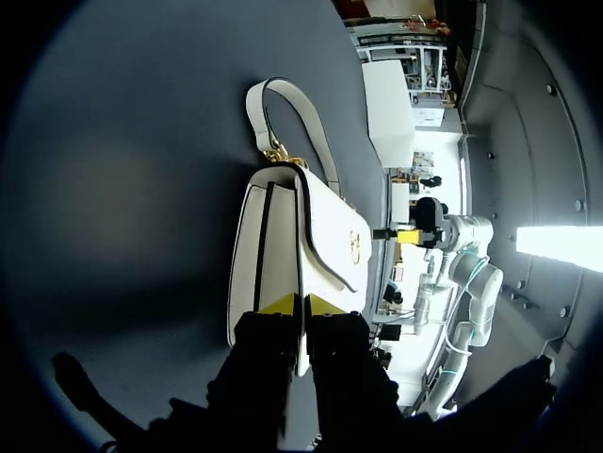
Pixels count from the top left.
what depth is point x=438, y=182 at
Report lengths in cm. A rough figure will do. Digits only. 407
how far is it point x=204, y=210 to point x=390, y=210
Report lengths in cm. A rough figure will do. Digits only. 152
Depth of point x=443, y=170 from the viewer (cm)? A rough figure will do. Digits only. 434
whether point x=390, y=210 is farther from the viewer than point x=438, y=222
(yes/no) Yes.
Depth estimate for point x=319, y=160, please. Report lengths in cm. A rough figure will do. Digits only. 25
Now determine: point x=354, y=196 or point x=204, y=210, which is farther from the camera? point x=354, y=196
